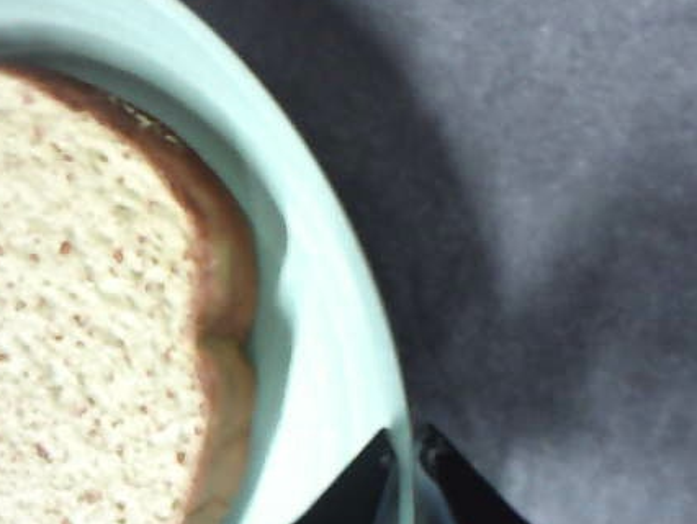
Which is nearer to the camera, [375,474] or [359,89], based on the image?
[375,474]

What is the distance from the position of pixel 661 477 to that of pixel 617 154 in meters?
0.057

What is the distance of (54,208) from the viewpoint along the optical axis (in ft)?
0.516

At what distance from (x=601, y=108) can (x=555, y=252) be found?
0.084ft

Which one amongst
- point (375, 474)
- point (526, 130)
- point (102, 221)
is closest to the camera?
point (375, 474)

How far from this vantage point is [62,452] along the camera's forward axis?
162mm

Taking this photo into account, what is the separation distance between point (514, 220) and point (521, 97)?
2.1 centimetres

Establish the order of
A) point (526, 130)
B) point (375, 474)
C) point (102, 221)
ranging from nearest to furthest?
point (375, 474) → point (526, 130) → point (102, 221)

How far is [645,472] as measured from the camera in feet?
0.411

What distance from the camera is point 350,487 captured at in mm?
103

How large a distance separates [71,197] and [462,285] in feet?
0.265

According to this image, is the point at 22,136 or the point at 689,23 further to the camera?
the point at 22,136

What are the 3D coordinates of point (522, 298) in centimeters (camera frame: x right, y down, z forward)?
(3.2, 0.7, 13.3)

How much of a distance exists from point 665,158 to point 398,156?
48mm

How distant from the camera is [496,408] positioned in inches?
5.44

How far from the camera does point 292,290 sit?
0.154 meters

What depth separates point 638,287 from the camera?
12.3 centimetres

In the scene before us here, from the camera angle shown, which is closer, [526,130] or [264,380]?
[526,130]

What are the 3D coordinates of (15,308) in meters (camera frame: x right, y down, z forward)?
(-0.071, 0.010, 0.164)

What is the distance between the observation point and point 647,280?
122mm

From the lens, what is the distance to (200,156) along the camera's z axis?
15.7cm

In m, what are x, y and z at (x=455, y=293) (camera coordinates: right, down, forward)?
(0.020, 0.006, 0.140)

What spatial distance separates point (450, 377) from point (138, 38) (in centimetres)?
9.3
